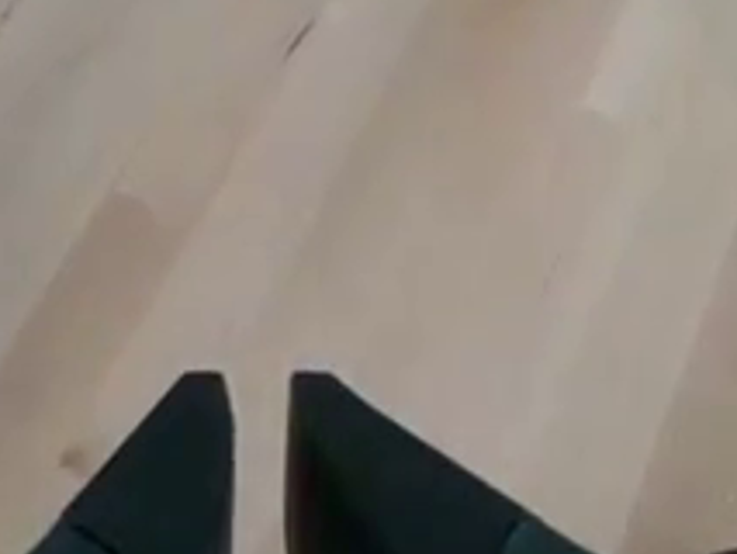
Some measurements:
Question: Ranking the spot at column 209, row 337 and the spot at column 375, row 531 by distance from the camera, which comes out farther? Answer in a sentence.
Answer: The spot at column 209, row 337 is further.

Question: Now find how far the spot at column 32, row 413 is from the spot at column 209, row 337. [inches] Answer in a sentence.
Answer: It's about 3.5 inches.

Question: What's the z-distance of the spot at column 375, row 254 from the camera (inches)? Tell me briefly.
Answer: 21.9 inches, roughly.

